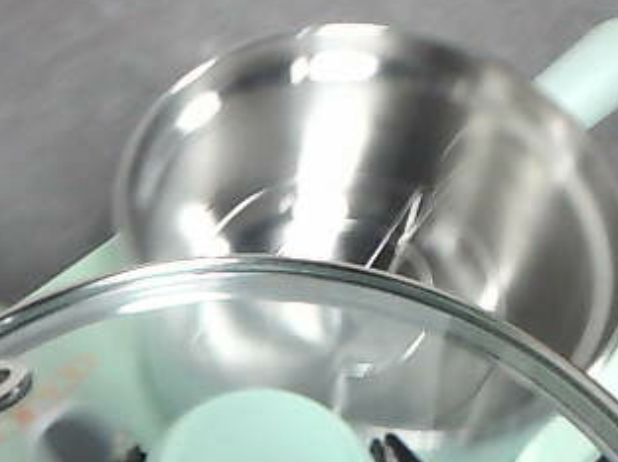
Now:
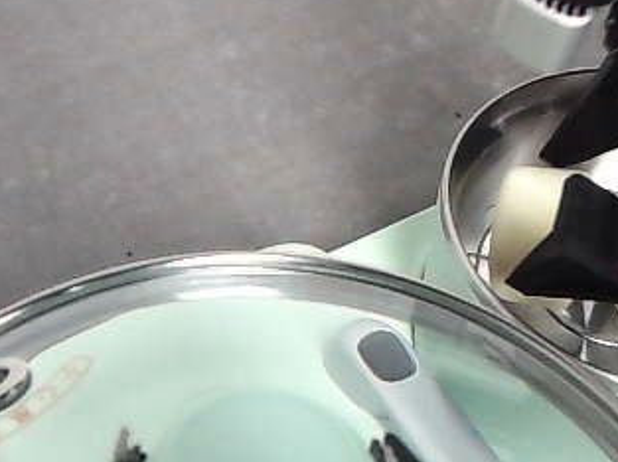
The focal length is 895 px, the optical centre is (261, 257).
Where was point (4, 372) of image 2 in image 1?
moved
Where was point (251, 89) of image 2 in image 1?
out of view
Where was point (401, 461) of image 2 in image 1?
on the gripper
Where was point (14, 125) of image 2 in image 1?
out of view
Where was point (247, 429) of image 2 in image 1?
moved
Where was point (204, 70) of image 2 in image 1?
out of view
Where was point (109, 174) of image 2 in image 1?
out of view
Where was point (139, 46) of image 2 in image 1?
out of view
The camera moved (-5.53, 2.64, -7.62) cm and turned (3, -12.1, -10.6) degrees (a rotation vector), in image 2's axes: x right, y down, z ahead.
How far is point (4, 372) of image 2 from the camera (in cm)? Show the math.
Same point in image 1: it moved, so can't triangulate
Depth by eye ~ 16.4 cm
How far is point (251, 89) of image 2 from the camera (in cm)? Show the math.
Same point in image 1: out of view, so can't triangulate
Depth by eye ~ 57.3 cm
